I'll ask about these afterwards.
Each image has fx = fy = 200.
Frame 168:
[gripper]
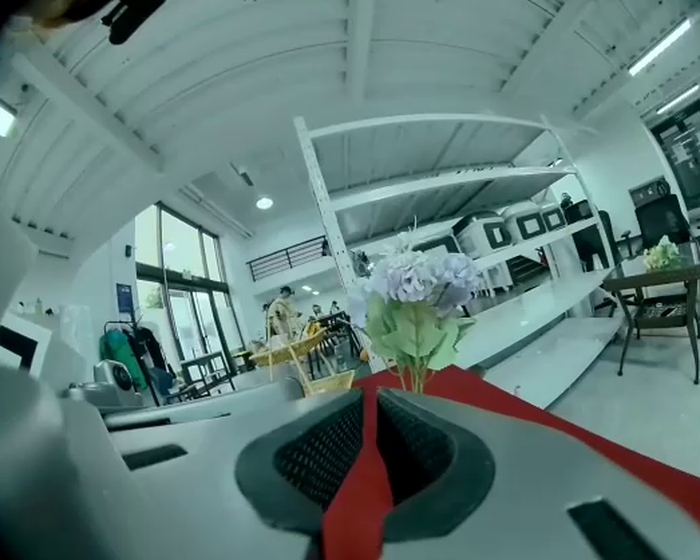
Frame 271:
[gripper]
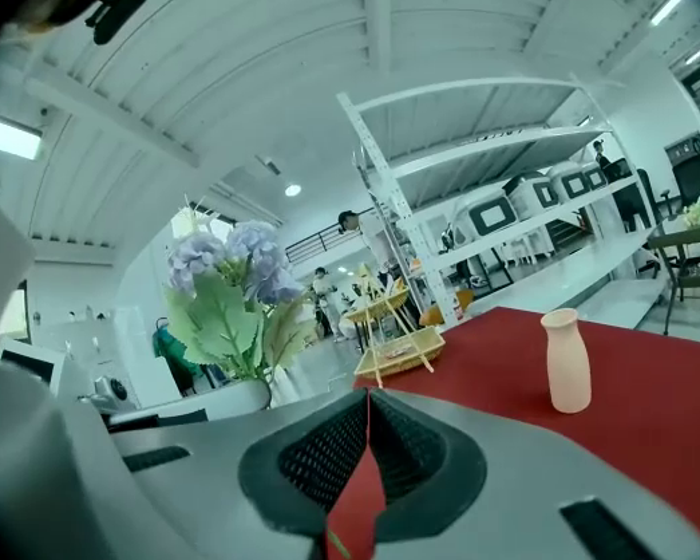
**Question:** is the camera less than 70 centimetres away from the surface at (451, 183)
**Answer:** no

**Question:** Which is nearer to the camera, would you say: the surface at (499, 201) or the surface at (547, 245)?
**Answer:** surface at (499, 201)

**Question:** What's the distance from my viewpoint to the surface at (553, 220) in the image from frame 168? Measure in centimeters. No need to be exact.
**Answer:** 101

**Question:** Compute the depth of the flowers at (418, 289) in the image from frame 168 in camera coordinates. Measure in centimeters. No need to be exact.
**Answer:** 15

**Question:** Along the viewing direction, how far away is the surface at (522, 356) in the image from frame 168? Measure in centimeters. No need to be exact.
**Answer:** 117

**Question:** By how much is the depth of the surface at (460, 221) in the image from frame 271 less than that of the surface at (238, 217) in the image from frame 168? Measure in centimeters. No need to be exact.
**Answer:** 526

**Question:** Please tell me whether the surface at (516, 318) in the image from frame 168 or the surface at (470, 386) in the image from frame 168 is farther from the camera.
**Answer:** surface at (516, 318) in the image from frame 168

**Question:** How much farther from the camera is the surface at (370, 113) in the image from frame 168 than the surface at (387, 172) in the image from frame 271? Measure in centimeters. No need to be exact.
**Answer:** 81

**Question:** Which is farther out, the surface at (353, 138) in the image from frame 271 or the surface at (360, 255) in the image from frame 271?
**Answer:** surface at (360, 255) in the image from frame 271

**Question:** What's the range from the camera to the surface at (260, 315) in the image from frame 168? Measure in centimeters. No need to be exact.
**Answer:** 604

